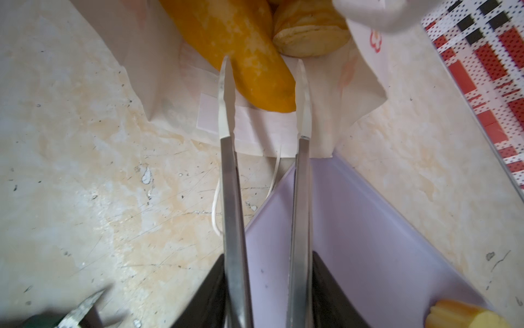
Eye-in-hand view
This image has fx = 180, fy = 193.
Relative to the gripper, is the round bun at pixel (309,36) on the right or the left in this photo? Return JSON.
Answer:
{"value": "right"}
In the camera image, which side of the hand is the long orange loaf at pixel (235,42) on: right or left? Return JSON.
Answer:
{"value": "left"}
